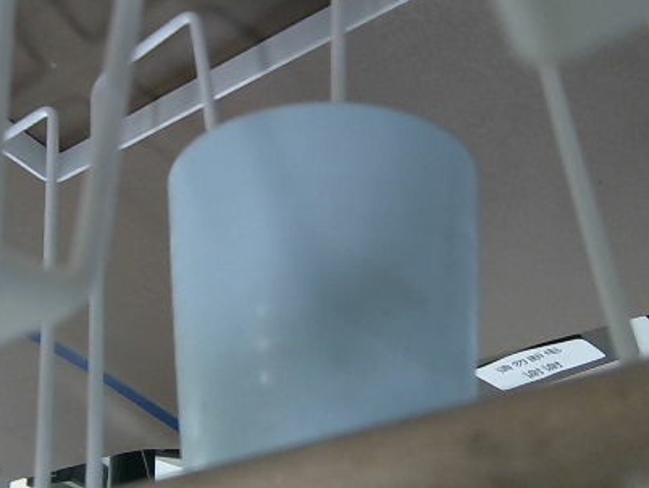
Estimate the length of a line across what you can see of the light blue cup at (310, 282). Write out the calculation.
Actual size ≈ 6.2 cm
Endpoints: (172, 289), (476, 275)
Size in pixels = √((476 - 172)² + (289 - 275)²) = 304 px
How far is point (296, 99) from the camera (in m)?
0.265
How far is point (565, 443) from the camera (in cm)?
6.9
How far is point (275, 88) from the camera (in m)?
0.260
